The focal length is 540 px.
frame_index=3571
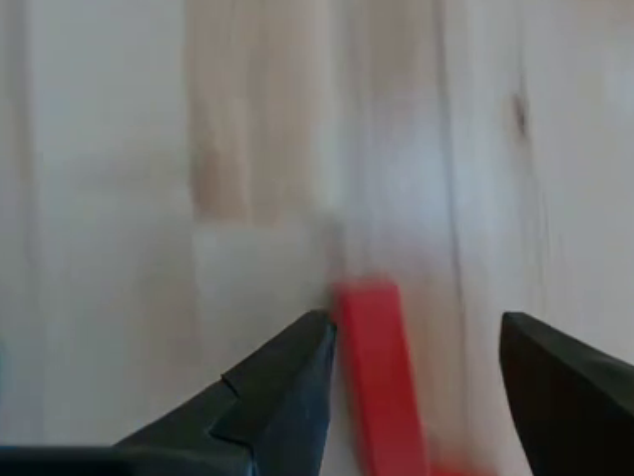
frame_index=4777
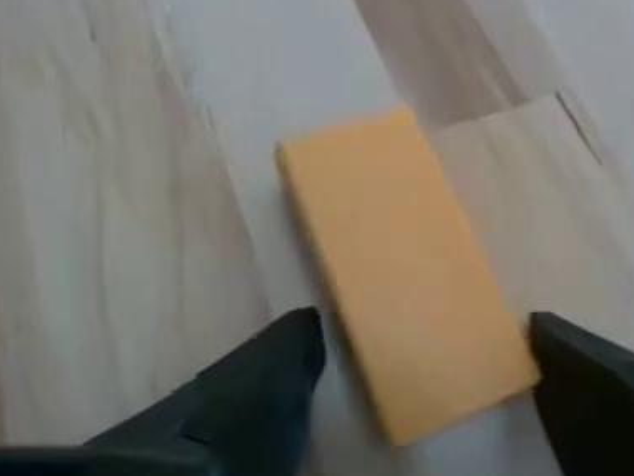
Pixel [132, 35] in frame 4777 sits 13.0 cm from the camera.
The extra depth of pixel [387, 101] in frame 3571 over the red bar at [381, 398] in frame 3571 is 3.2 cm.
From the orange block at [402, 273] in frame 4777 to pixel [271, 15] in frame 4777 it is 7.5 cm.
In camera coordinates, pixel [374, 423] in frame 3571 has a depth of 13.4 cm.
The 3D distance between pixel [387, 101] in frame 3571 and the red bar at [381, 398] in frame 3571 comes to 8.8 cm.
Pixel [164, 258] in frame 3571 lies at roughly 16.2 cm from the camera.
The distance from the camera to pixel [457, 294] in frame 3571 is 16.4 cm.
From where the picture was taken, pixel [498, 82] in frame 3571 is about 16.8 cm away.
